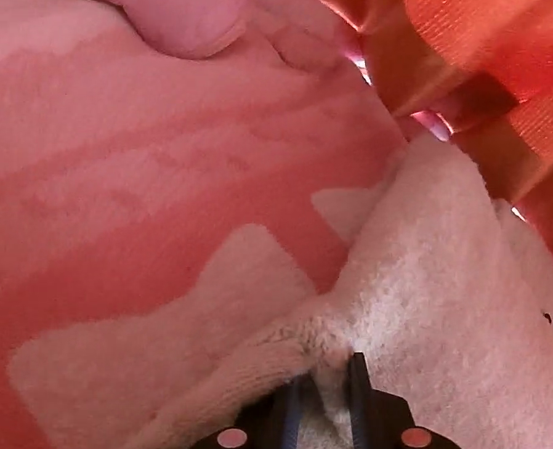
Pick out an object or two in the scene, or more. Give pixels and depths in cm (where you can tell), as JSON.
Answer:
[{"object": "pink patterned blanket", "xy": [78, 164], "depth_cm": 11.5}, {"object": "small fluffy white garment", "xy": [422, 262]}]

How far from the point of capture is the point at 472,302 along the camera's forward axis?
153mm

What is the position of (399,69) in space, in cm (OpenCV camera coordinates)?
(8.0, -10.7, 23.5)

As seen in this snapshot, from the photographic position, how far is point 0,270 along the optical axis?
0.085 metres

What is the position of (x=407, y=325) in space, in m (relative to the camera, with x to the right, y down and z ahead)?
(0.048, 0.037, 0.130)

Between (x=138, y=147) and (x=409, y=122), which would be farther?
(x=409, y=122)

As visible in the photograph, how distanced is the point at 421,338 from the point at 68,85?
6.70 inches

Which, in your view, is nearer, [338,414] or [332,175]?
[338,414]

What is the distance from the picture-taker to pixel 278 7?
214mm

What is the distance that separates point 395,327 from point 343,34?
21.0cm

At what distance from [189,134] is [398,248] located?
94 millimetres

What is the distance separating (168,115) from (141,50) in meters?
0.049

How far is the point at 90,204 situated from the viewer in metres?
0.111

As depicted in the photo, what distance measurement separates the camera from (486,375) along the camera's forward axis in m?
0.138

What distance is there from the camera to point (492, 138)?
233mm

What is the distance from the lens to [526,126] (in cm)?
20.9

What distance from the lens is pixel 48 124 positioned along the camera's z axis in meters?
0.116

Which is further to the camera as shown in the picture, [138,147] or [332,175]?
[332,175]
